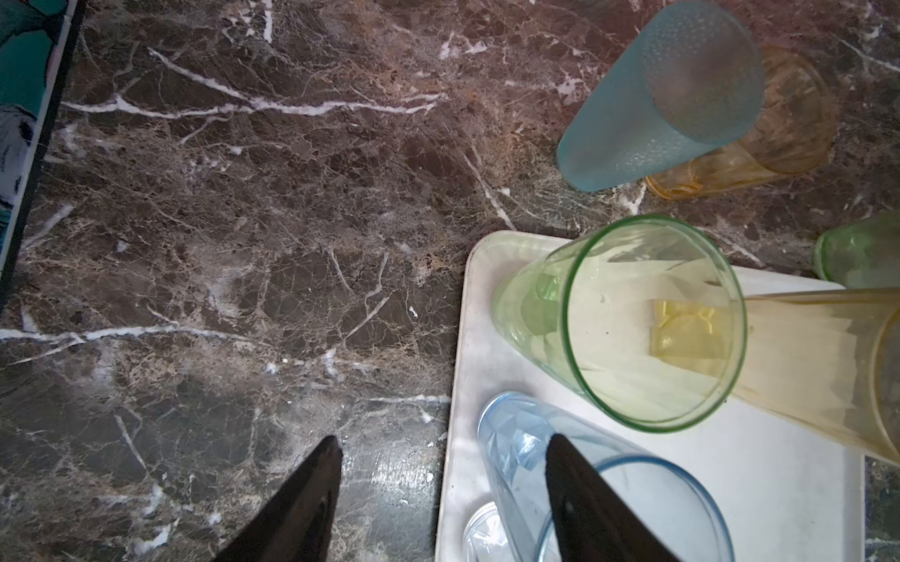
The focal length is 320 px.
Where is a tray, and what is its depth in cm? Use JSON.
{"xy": [783, 481], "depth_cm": 28.6}
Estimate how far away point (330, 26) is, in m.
0.270
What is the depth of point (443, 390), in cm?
25.8
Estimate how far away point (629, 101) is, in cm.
18.1
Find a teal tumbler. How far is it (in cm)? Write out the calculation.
Position in the image: (676, 100)
Opposite edges: (612, 67), (711, 150)
Size in the image = sqrt((711 - 612)^2 + (150 - 67)^2) = 129 px
Physical size: about 7.1 cm
Depth = focal length * physical size / size in the image = 320 * 7.1 / 129 = 17.6 cm
